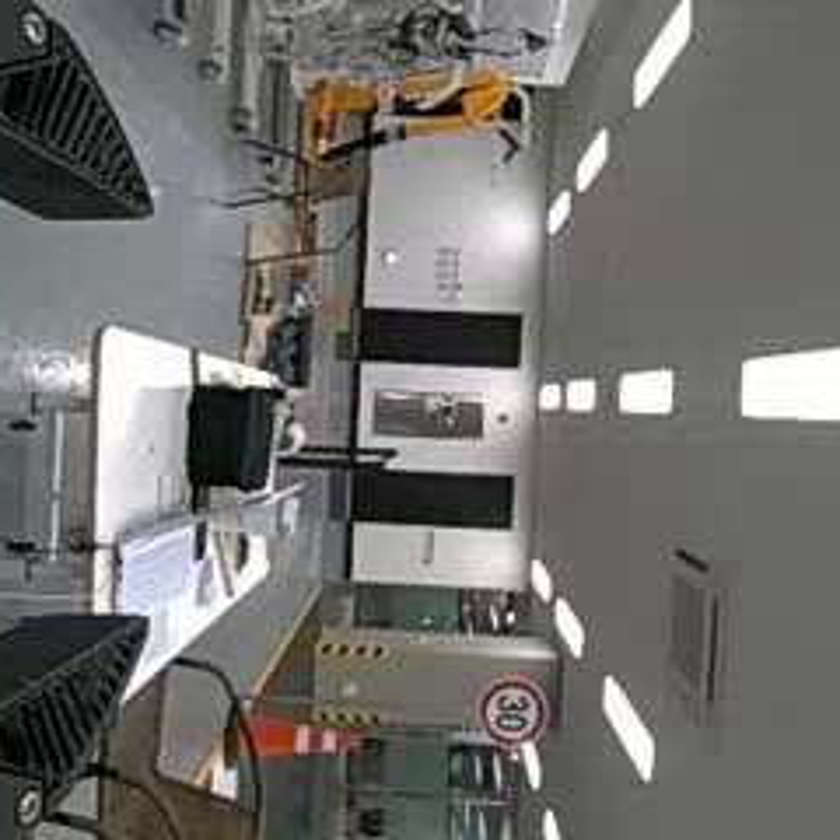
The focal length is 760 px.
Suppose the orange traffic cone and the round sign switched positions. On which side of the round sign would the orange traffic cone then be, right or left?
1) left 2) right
2
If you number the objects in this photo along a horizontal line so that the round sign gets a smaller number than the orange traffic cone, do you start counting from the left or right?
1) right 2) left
1
